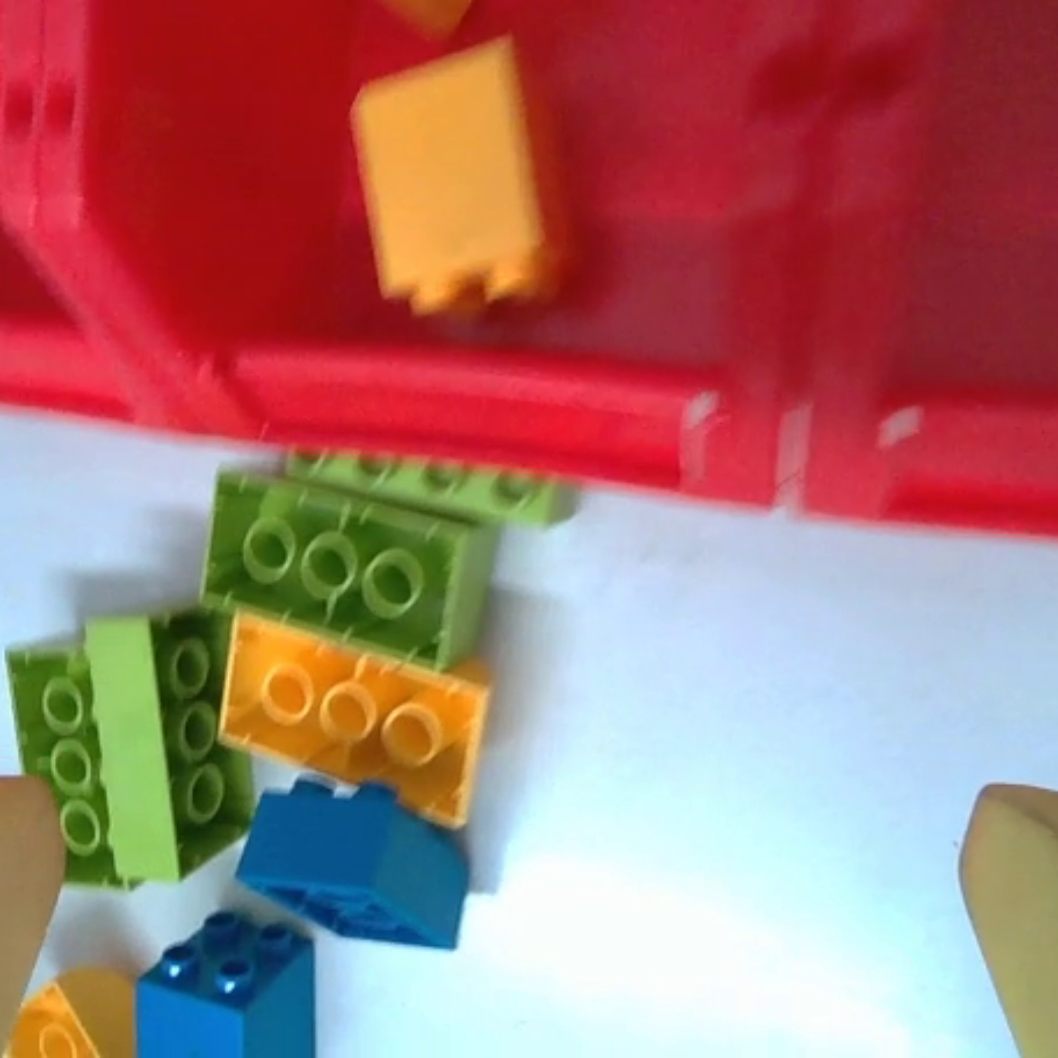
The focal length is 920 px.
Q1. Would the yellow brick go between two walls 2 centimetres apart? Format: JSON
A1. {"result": false}

